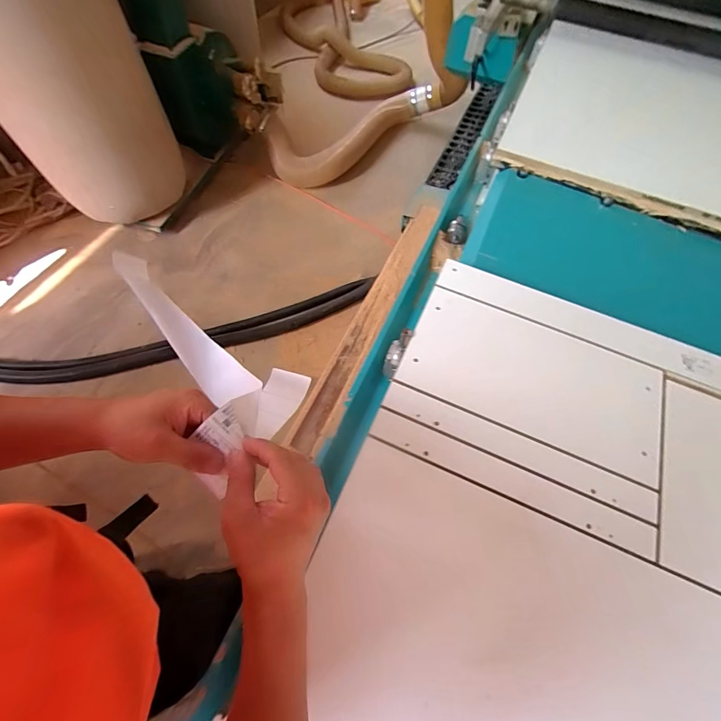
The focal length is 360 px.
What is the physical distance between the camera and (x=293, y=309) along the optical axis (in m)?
1.713

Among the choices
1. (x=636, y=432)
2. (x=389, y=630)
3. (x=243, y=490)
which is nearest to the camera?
(x=243, y=490)

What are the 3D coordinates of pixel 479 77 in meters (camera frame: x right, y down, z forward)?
(0.642, -1.522, 1.961)

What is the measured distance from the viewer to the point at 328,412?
3.455 ft

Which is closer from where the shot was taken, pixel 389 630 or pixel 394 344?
pixel 389 630

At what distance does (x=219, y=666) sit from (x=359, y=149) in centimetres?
238.2

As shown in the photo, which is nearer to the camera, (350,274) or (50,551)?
(50,551)

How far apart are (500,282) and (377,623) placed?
62.4cm

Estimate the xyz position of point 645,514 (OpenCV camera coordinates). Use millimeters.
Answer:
(426, 231, 546)

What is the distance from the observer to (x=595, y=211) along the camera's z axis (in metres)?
0.971

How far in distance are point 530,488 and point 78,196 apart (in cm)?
217.1

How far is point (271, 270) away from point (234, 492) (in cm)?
167.6

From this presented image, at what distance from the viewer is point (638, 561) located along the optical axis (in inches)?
20.29

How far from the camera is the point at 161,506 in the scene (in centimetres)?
133.3

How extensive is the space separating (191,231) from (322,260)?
72.1 cm

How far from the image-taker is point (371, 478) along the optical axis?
53.3 centimetres

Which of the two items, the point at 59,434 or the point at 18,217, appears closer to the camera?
the point at 59,434

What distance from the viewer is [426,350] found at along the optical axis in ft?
2.190

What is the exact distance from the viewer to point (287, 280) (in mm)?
1812

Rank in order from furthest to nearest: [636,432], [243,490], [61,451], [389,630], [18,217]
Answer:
[18,217]
[636,432]
[389,630]
[61,451]
[243,490]

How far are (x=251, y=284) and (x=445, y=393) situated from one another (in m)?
1.425

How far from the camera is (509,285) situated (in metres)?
0.734

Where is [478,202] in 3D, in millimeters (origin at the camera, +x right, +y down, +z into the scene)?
(363, -486, 1124)
